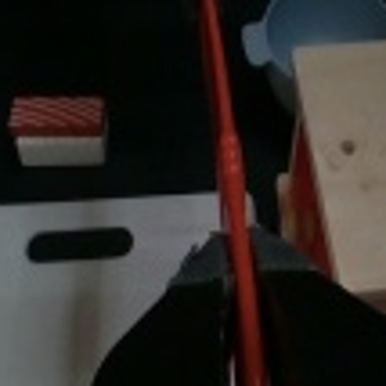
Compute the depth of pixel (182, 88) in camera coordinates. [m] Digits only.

0.509

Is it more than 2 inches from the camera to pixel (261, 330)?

yes

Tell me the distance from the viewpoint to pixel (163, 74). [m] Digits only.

0.517

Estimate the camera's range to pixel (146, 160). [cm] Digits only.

46.7

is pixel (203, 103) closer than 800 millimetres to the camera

yes

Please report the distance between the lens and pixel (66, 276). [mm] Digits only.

416

